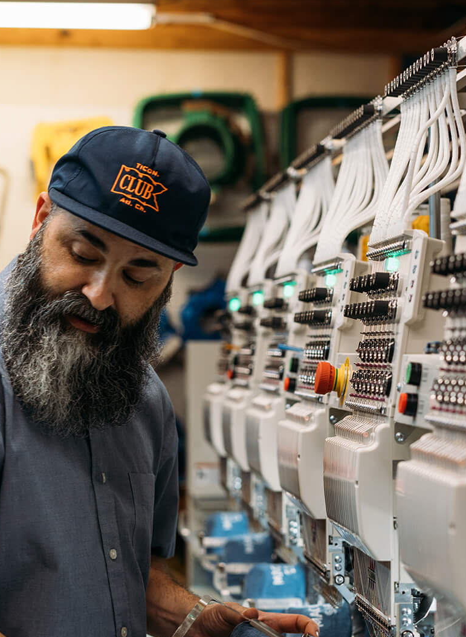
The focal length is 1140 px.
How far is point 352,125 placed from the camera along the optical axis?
2902mm

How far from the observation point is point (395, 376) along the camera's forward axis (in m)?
2.17

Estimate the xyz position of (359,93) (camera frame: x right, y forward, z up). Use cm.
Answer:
(89, 800, 157)

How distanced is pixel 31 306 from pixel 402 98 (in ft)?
3.28

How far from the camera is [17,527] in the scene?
1853 millimetres

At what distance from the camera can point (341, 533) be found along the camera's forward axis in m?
2.54

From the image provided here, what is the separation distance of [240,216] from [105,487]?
5.79 m

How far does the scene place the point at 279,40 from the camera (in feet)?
25.8

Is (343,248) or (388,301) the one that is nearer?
(388,301)

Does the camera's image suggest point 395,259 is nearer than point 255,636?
No

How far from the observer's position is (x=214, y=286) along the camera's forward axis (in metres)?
7.40

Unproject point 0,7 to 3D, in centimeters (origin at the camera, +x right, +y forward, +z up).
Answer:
(-125, 618, 167)

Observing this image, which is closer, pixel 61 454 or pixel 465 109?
pixel 61 454

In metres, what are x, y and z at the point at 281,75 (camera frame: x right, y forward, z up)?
(0.34, 7.96, 1.68)

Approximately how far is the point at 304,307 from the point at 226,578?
4.72 feet

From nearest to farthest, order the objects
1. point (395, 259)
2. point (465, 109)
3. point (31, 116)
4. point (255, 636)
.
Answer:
point (255, 636) < point (395, 259) < point (465, 109) < point (31, 116)

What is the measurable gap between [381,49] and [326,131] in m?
0.72

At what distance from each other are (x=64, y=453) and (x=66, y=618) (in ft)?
0.92

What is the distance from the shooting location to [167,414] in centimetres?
234

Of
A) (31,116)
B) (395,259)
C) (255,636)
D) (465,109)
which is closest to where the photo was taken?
(255,636)

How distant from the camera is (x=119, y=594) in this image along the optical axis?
6.49 feet

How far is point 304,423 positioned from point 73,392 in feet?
3.31

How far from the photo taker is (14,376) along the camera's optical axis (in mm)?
1913
